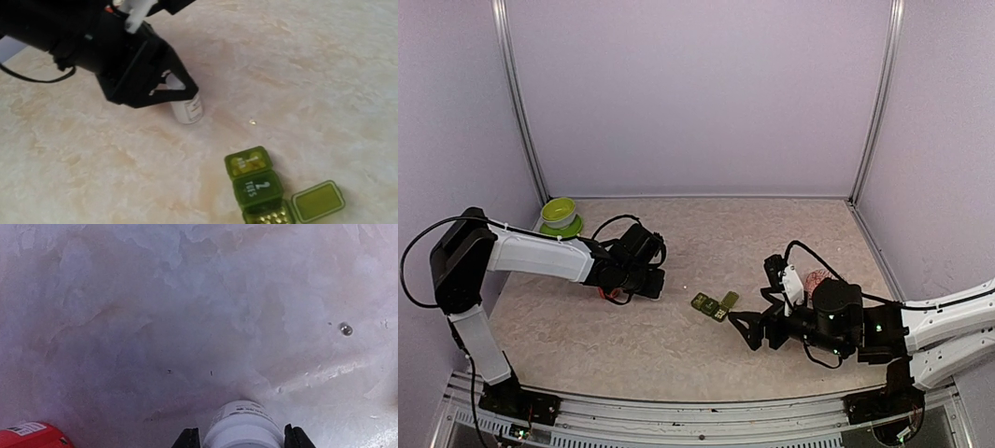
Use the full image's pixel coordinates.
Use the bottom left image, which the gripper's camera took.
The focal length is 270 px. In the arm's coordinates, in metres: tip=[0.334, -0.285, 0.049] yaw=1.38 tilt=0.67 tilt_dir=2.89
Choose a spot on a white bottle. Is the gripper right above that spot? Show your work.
White bottle: pixel (245, 447)
Where the gripper would land: (242, 439)
Error right in the picture ≈ 0.000 m
Error up in the picture ≈ 0.003 m
Picture right, in the arm's axes = (cos(yaw), sin(yaw)) = (cos(1.38), sin(1.38)) = (0.190, 0.982)
Picture up, in the arm's axes = (-sin(yaw), cos(yaw)) = (-0.982, 0.190)
Move = error right × picture right + error up × picture up = 0.000 × (0.190, 0.982) + 0.003 × (-0.982, 0.190) = (-0.003, 0.001) m
Goal = tip + move = (0.334, -0.285) + (-0.003, 0.001) = (0.331, -0.284) m
Distance to move = √((-0.003)² + 0.001²) = 0.003 m
Lined up (within 0.02 m)? 0.003 < 0.02, so yes
